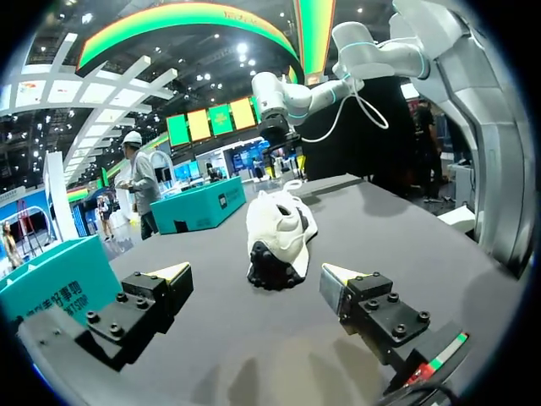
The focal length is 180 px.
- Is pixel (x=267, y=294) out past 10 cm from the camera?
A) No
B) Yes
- B
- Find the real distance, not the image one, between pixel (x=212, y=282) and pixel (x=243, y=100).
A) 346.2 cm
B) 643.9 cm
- B
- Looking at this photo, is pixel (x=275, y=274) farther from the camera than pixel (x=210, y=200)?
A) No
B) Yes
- A
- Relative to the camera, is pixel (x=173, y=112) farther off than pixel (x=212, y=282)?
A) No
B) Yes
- B
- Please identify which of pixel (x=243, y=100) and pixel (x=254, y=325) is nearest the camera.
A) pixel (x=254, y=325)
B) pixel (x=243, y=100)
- A
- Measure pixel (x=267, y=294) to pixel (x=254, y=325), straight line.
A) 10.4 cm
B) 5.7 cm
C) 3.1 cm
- B
